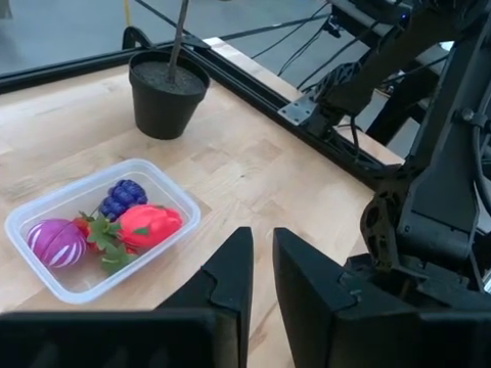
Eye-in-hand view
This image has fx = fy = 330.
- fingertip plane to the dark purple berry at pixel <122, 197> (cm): 25
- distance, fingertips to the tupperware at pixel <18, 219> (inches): 12
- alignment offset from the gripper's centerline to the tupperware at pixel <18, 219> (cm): 22 left, then 8 down
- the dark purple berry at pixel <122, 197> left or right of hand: left
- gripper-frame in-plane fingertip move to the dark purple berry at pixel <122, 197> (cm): 14 left, then 8 down
